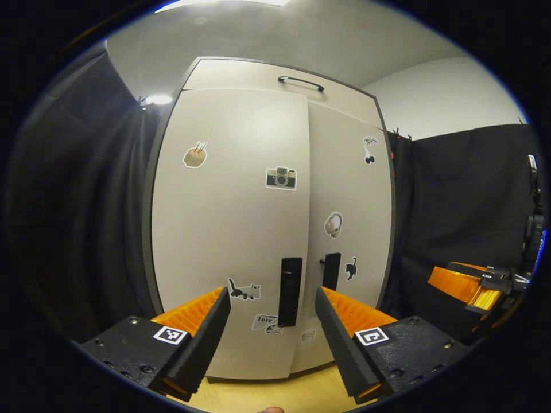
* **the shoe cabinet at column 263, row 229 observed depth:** 28.1 centimeters
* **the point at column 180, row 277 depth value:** 23.8 centimeters
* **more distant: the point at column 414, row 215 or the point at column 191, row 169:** the point at column 414, row 215
